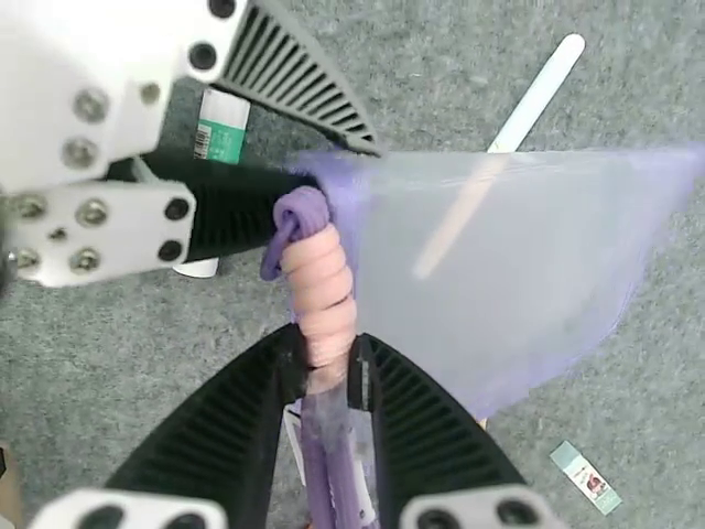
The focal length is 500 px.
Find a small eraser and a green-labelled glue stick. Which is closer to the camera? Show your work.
Small eraser: at (581, 474), depth ≈ 31.6 cm
Green-labelled glue stick: at (224, 120), depth ≈ 20.6 cm
Depths: 20.6 < 31.6
Closer to the camera: green-labelled glue stick
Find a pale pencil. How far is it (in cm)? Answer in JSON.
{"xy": [534, 88], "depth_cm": 24.1}
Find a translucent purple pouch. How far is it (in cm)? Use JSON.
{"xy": [496, 274], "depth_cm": 25.9}
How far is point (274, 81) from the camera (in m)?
0.117
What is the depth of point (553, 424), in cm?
31.4
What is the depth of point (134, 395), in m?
0.250
